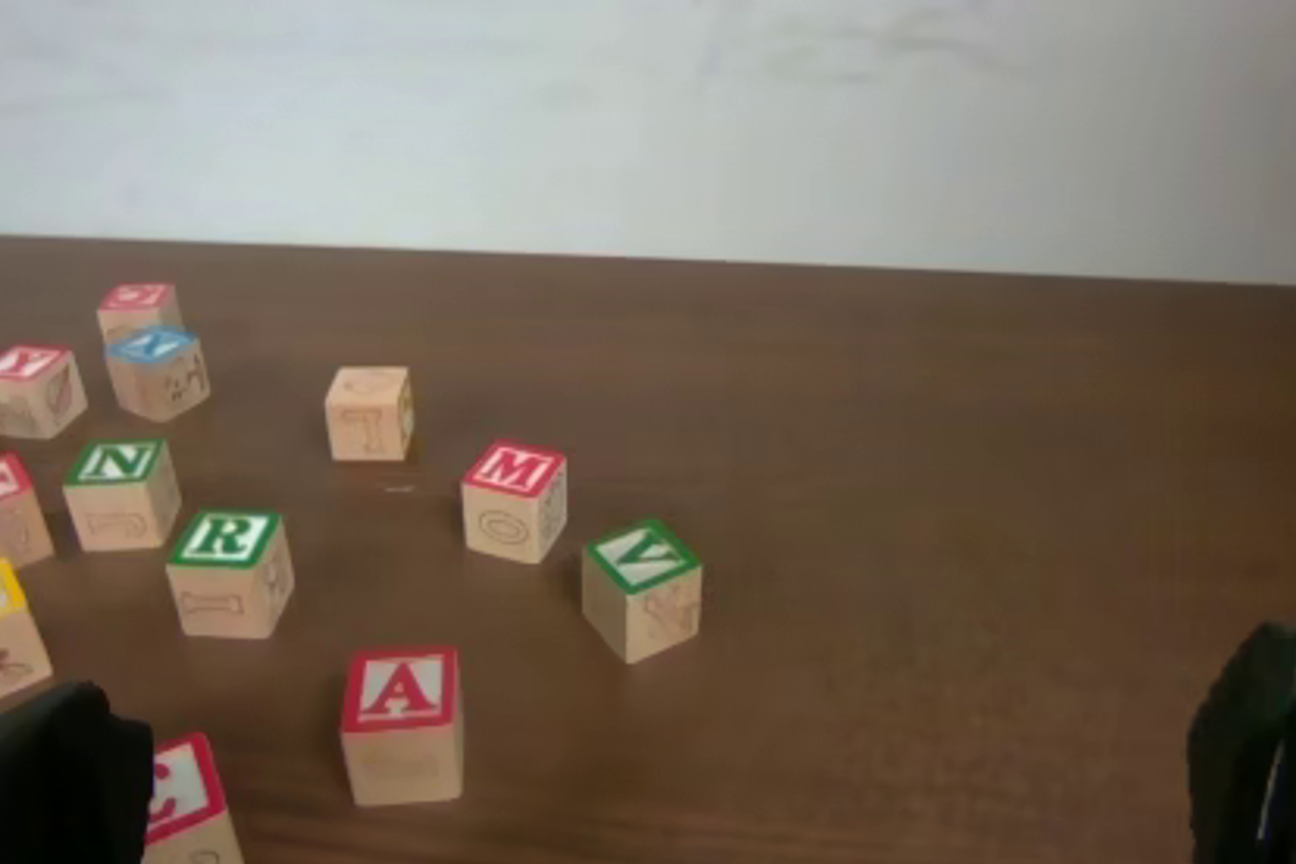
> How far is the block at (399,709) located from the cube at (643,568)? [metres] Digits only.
0.090
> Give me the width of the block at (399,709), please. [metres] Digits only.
0.032
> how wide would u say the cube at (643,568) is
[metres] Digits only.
0.042
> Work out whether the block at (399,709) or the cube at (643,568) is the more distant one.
cube
